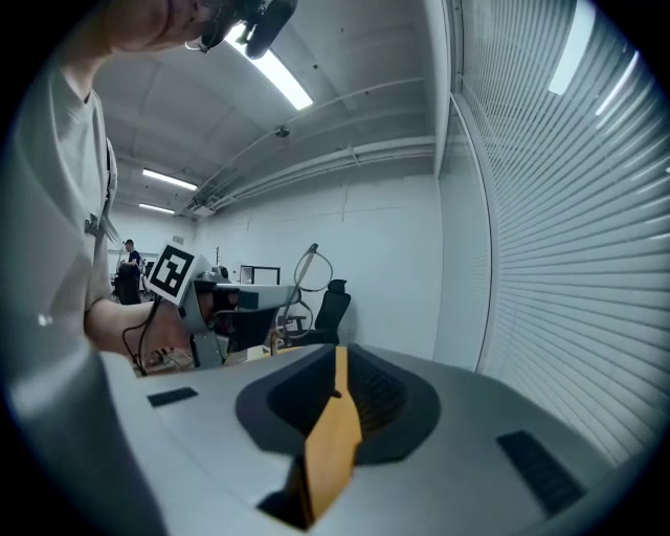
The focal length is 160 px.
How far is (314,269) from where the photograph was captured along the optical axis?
2576 millimetres

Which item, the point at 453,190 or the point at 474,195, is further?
the point at 453,190

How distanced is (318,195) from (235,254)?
2.71 meters

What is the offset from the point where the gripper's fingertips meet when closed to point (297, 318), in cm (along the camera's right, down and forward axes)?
(-62.0, 73.4, 206.1)

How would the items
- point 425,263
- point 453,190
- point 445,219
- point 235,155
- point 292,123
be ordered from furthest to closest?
1. point 235,155
2. point 292,123
3. point 425,263
4. point 445,219
5. point 453,190

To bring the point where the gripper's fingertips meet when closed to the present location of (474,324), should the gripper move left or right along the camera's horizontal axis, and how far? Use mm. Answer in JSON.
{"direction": "right", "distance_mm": 678}

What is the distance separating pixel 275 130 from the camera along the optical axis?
1.51m

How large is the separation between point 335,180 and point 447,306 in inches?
99.07

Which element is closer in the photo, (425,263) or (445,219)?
(445,219)

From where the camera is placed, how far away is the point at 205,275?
15.5cm

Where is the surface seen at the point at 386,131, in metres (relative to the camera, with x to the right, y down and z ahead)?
(0.724, -2.116, 2.010)

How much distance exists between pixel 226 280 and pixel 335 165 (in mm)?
2357

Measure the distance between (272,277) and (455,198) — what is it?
2419 millimetres

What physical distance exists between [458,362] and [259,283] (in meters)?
2.46

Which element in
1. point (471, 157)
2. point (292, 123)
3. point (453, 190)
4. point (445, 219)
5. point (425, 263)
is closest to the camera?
point (471, 157)

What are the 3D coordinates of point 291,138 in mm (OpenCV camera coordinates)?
(-891, -2260, 2318)

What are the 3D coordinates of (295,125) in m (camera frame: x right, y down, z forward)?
(-0.777, -2.385, 2.116)

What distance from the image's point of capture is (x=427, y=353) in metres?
1.70

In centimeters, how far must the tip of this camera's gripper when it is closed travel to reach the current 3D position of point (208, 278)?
16.1

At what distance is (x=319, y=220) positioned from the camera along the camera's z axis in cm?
261.7

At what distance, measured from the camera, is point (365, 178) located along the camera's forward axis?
2339 millimetres

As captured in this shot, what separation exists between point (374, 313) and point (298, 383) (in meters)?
2.17

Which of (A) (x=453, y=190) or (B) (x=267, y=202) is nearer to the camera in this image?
(A) (x=453, y=190)

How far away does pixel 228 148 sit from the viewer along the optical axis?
2492mm

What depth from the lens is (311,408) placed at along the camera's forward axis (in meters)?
0.07

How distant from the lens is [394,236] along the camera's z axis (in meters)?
2.06

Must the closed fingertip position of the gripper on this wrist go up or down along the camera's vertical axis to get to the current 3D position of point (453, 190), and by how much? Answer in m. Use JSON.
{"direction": "up", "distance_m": 0.667}
